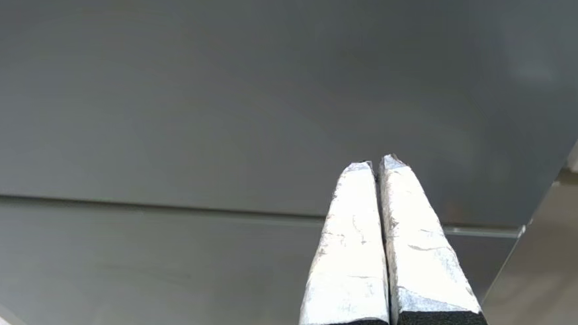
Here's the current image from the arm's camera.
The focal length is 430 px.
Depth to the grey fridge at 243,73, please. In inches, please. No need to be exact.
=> 10in
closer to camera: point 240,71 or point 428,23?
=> point 428,23
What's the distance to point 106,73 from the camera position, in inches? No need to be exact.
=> 10in
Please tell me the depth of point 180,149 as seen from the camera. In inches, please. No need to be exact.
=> 12in
